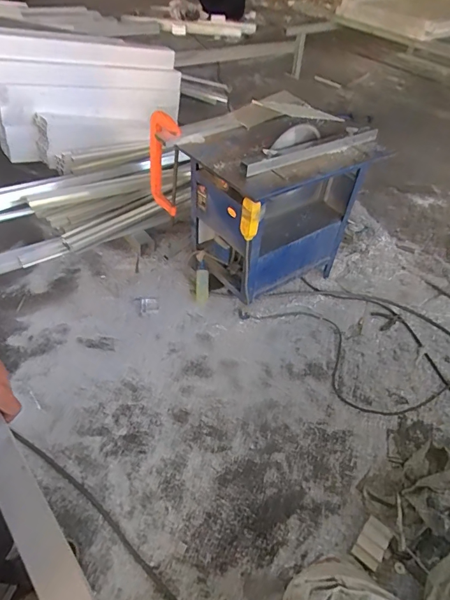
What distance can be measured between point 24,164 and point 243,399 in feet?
5.516

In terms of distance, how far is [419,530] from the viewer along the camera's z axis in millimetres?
1113

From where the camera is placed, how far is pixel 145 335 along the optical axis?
1.553m

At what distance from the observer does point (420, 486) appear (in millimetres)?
1197

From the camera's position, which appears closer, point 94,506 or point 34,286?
point 94,506

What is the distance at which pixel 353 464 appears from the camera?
127.3 cm

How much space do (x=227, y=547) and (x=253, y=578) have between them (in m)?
0.096

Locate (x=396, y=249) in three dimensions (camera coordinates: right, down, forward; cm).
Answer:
(81.8, -24.1, 190.8)

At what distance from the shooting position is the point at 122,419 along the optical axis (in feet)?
4.338

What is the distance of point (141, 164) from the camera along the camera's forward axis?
1.915 m

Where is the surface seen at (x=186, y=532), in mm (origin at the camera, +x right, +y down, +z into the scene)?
(-107, 649, 1117)

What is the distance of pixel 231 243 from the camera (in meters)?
1.459

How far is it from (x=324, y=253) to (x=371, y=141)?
17.84 inches

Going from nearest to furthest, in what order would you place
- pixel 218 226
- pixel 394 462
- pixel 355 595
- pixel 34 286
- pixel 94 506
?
1. pixel 355 595
2. pixel 94 506
3. pixel 394 462
4. pixel 218 226
5. pixel 34 286

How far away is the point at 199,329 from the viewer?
1.597 m

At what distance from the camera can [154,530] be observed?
1117 mm

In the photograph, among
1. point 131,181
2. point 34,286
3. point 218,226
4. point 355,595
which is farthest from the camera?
point 131,181

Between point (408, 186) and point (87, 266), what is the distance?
1.813 metres

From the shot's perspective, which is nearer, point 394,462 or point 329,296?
point 394,462

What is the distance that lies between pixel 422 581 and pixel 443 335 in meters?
0.904

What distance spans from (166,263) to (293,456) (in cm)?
97.4

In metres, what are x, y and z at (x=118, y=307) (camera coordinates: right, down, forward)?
(-0.432, 0.030, 1.633)

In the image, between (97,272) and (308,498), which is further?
(97,272)
